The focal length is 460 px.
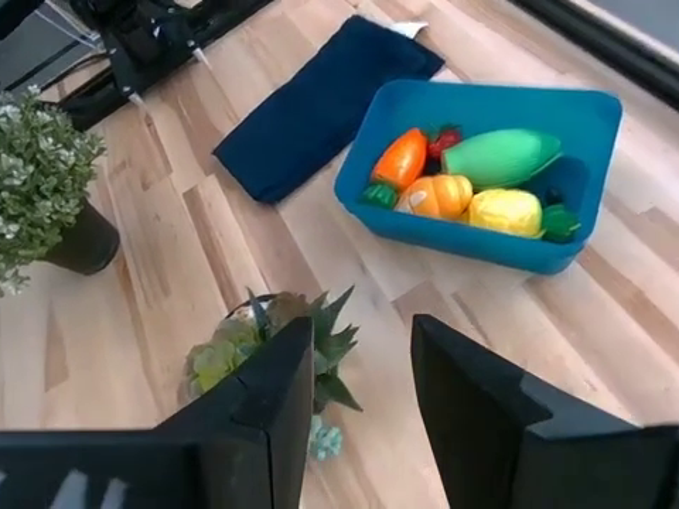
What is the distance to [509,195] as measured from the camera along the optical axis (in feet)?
1.115

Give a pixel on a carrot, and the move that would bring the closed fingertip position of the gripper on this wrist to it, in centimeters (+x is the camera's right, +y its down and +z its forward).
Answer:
(398, 157), offset (4.3, -10.3, 29.0)

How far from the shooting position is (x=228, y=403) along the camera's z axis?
64 millimetres

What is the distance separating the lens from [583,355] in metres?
0.320

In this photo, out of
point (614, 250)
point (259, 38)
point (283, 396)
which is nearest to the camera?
point (283, 396)

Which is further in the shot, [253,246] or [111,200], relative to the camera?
[111,200]

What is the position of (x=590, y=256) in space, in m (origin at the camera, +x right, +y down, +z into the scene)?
(0.187, 0.002, 0.347)

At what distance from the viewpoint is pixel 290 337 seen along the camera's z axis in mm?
92

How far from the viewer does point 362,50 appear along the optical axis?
0.501 m

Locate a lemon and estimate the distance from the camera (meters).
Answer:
(507, 212), 0.332 meters

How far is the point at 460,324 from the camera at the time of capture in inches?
14.02

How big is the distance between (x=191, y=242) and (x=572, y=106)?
1.215 feet

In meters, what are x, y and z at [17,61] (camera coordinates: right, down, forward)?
(-2.004, -1.201, 2.766)

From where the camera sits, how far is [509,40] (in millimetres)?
462

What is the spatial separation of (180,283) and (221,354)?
17.1 centimetres

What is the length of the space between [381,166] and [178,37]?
1.297 ft

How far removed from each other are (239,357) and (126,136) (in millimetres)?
430

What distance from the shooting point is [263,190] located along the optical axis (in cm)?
46.7

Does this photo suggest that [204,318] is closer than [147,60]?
Yes
